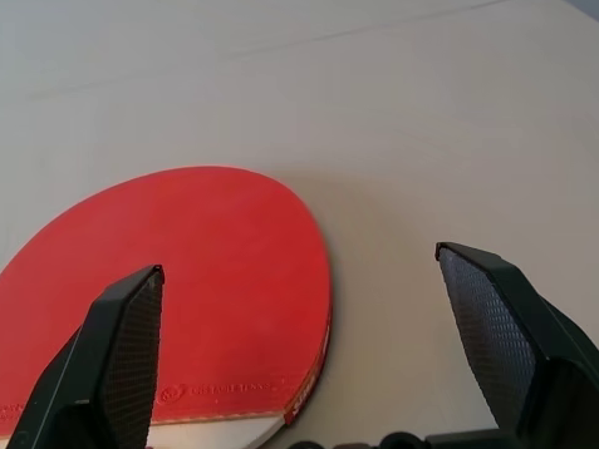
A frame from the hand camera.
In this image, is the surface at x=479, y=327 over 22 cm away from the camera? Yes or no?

No.

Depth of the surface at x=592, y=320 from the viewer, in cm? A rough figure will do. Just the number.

19

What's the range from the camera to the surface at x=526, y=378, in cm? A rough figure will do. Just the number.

9

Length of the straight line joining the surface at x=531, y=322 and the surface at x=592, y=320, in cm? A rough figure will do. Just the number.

13

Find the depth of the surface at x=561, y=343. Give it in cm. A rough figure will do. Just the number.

8

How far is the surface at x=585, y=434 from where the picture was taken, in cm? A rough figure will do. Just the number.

8

